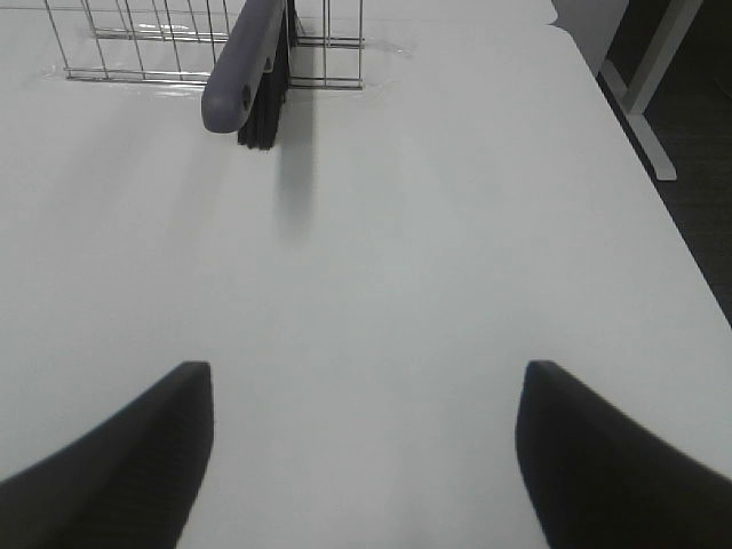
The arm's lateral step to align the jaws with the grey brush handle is 0.075 m to the left.
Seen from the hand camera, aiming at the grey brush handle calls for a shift up.
